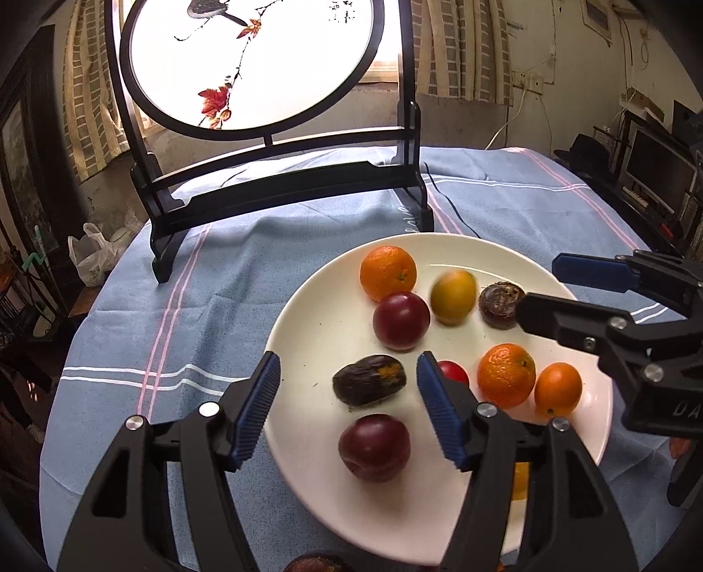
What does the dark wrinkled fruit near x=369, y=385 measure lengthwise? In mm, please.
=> 44mm
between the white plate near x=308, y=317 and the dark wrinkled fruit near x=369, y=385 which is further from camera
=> the white plate
